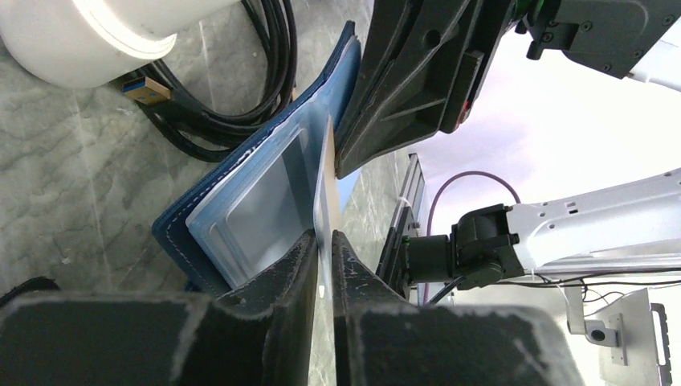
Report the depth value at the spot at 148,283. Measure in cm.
14.4 cm
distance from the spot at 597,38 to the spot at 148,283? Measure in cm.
29.1 cm
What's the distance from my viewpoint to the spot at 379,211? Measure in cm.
44.1 cm
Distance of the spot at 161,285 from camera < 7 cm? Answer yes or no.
no
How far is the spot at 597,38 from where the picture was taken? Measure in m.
0.219 m
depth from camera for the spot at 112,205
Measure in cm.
13.4 cm
